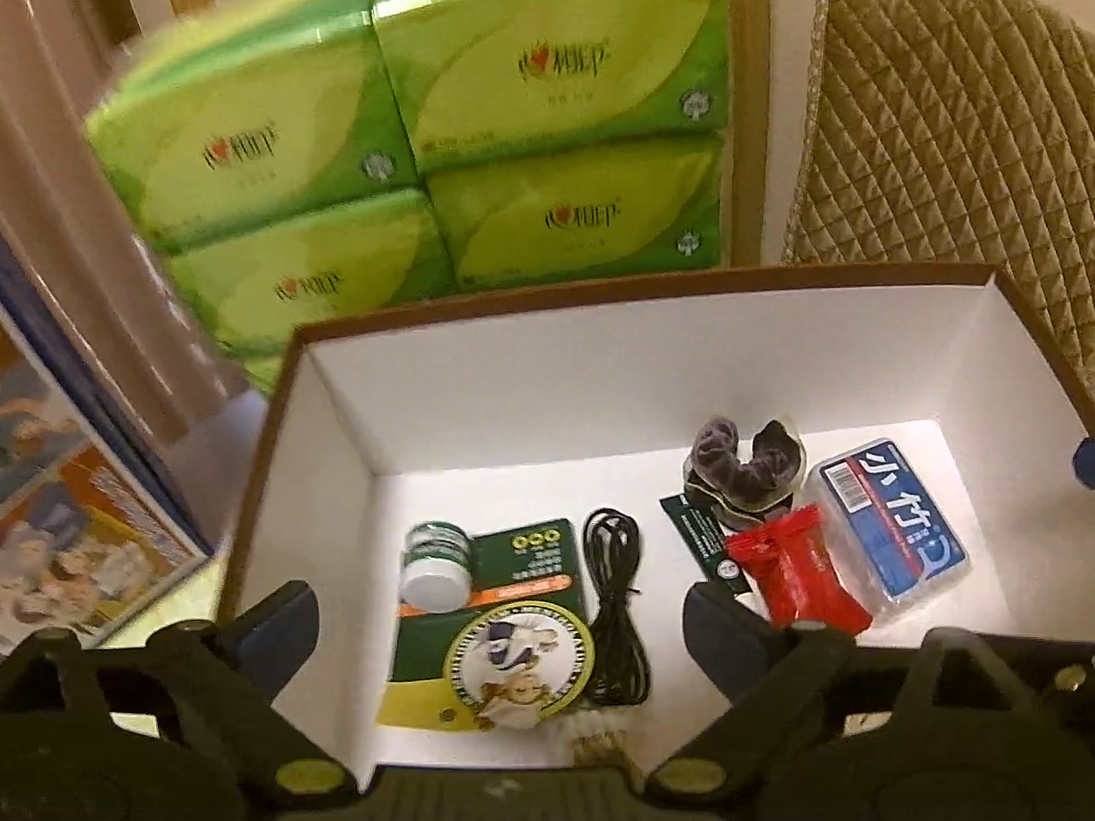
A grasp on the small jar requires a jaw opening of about 3.2 cm.
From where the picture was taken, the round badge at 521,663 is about 27.3 cm away.
